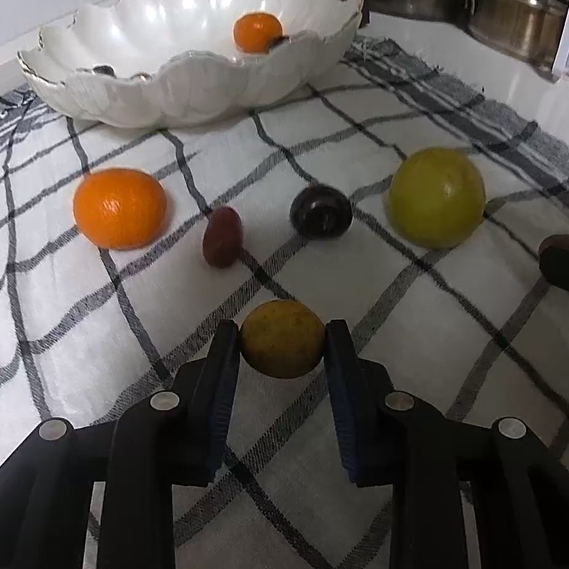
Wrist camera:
Would the blueberry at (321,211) need a longer hook than the yellow-green fruit at (283,336) to pull it in to the camera? -> Yes.
If a horizontal line swept up the image from its bottom edge, which would it touch first, the blueberry or the yellow-green fruit at (283,336)? -> The yellow-green fruit.
Towing the blueberry and the yellow-green fruit at (283,336) away from the lens together, is the yellow-green fruit at (283,336) the trailing one? -> Yes.
Would a line sliding down from the top of the photo reach the yellow-green fruit at (283,336) before the blueberry? -> No.
